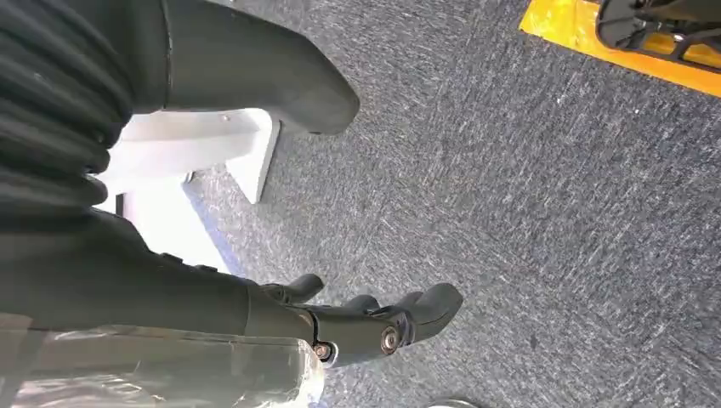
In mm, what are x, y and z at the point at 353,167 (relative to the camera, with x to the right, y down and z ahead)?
(-19, -94, 898)

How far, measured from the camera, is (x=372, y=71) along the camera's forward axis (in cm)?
81.7

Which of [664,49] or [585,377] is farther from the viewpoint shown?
[585,377]

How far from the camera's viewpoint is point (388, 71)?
0.79 metres

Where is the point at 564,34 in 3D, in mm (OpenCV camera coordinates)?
(300, -255, 540)

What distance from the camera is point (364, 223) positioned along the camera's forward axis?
0.89 m

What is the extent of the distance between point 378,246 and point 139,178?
70.5 cm

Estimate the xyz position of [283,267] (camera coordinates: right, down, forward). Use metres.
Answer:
(-0.248, 0.194, 1.176)

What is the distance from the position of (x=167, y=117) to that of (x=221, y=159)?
0.19 meters

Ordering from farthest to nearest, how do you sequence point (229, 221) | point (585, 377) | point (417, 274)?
point (229, 221), point (417, 274), point (585, 377)

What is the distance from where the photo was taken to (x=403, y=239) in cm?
80.9

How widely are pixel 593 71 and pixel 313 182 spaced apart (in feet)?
2.27

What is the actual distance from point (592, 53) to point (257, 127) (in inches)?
37.26

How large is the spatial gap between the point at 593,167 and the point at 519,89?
16.8 centimetres

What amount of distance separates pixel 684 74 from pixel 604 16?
126 mm

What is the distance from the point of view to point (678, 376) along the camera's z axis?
0.48 metres

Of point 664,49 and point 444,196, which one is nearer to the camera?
point 664,49

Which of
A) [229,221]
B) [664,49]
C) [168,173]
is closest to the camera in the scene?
[664,49]

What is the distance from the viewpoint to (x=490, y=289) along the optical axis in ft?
2.20

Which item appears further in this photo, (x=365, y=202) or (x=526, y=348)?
(x=365, y=202)

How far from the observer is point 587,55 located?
519 millimetres

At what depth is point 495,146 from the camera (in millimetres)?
633

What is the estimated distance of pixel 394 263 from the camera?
0.84 m
